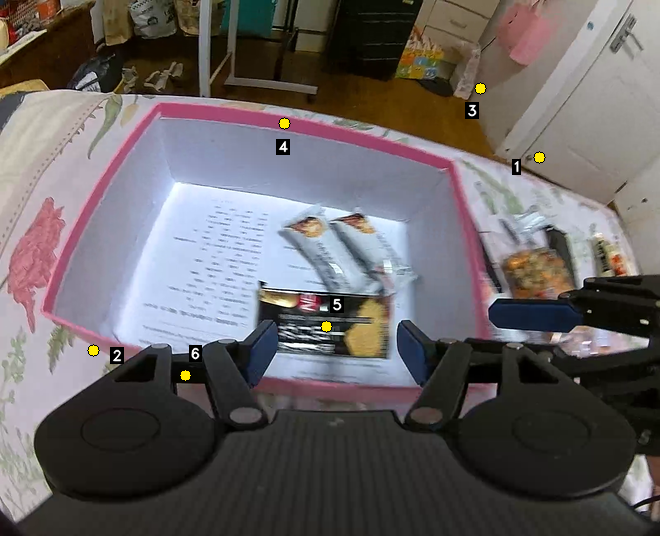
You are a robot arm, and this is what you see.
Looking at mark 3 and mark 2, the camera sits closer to mark 2.
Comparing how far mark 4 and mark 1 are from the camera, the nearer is mark 4.
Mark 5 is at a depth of 268 mm.
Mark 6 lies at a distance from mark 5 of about 189 mm.
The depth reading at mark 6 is 85 mm.
